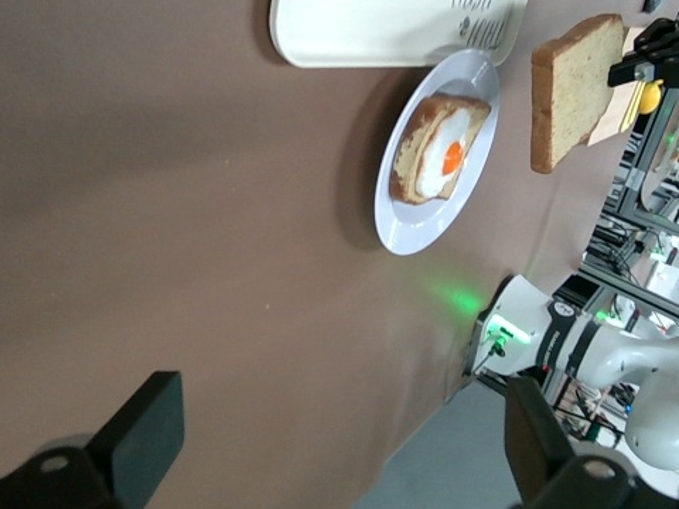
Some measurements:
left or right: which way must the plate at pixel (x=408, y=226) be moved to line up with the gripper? left
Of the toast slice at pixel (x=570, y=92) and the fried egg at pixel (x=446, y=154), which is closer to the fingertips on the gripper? fried egg
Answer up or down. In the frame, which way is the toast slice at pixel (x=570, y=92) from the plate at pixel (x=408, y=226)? up
